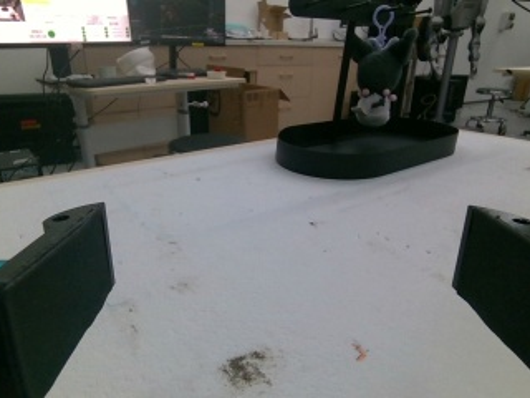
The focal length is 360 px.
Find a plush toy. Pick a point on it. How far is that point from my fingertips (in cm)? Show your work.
Where the fingertips would meet: at (277, 222), depth: about 11.4 cm
Plush toy: at (381, 58), depth: about 48.2 cm
Forward = object depth - fingertip depth = 48.2 - 11.4 = 36.8 cm
Right of the fingertips: about 17.2 cm
Down from the fingertips: about -19.6 cm
Distance = sqrt(forward^2 + right^2 + down^2) = sqrt(36.8^2 + 17.2^2 + (-19.6)^2) = 45.1 cm
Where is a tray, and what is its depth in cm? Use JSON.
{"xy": [315, 156], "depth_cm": 40.3}
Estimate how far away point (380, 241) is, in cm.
27.5
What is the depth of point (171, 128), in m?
2.14
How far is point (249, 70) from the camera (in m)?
2.61
